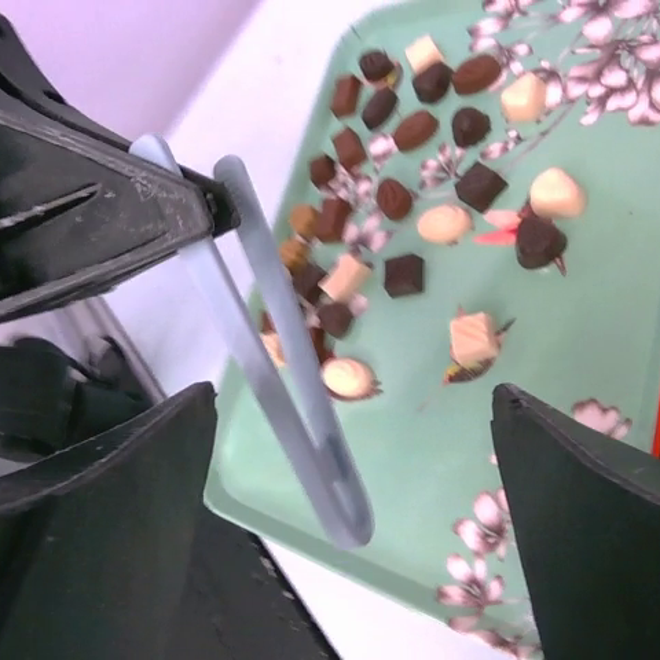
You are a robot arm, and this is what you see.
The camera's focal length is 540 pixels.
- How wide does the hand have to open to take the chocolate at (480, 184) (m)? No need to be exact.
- 0.03 m.
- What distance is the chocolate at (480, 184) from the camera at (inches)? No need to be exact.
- 14 in.
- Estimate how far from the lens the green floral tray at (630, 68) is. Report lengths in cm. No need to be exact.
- 34 cm.
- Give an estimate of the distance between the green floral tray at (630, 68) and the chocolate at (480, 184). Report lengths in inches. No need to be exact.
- 5 in.
